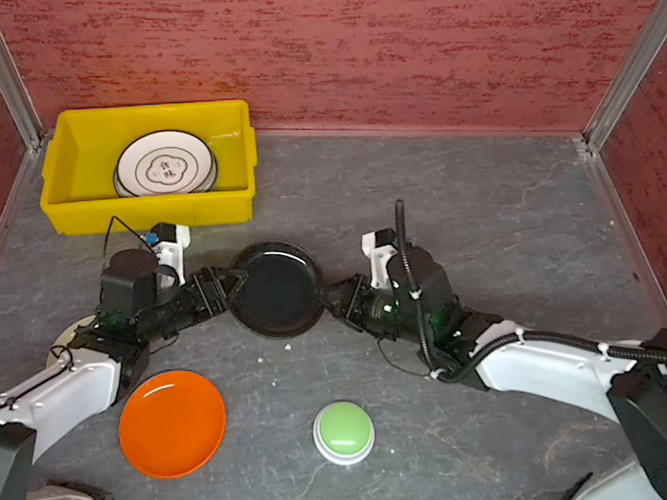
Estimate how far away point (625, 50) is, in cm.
113.3
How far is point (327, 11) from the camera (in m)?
1.054
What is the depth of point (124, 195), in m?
1.088
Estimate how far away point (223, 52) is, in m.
1.124
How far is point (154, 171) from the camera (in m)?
1.123
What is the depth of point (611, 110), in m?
1.226
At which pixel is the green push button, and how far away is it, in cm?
(343, 432), 83.3 cm
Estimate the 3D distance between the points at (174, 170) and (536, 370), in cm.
74.7
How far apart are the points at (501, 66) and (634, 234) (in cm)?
42.2
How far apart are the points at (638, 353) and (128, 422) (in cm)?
67.3
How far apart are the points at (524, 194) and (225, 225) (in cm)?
58.4
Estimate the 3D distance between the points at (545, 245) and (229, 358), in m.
0.608
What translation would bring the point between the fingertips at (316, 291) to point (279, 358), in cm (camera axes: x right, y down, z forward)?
-5.6, 11.6, 5.7
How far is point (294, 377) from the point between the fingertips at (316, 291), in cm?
14.6
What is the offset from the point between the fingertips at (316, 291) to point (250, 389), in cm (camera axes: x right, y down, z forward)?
-9.9, 15.4, 2.2
